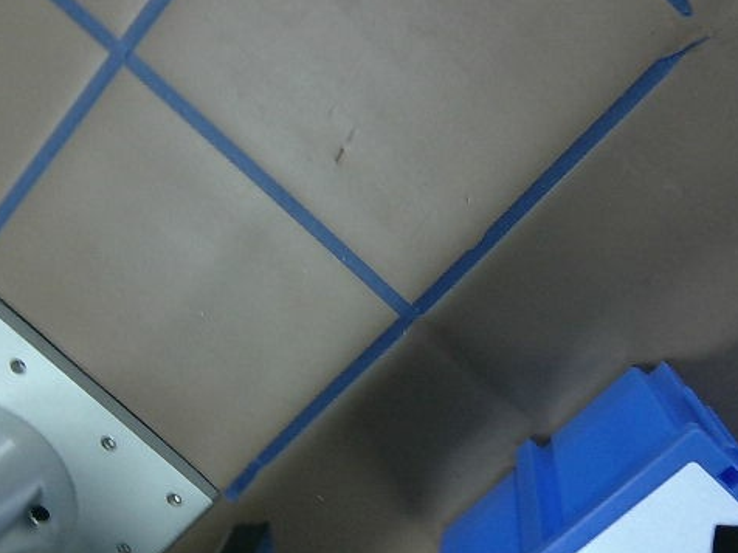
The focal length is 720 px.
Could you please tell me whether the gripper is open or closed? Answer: I can't tell, because the gripper's fingers aren't clearly visible in this photo.
Give the depth of point <544, 474> relative to the camera. In cm, please. Number only. Answer: 40.9
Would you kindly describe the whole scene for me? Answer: The photo looks down on a brownish surface marked with strips of blue tape. A silver metal plate with screws and a rounded grey part on it is at the lower left, and a blue plastic object with a white panel is at the lower right. The right side of the surface is in shadow.
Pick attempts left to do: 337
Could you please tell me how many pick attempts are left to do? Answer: There are 337 pick attempts left to do.
Find the distance between the arm base plate at pixel <10, 479> and the camera. In cm, please. Number only. Answer: 46.7
Distance, point <582, 189> to the arm base plate at pixel <10, 479> (cm)? Number only. Answer: 40.0
Answer this for the image: point <78, 256> closer to the camera than point <582, 189>? Write 1 for yes and 0 for no. Answer: 0
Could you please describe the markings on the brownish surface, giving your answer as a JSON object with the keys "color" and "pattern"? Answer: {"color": "blue", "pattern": "straight lines that meet and cross"}
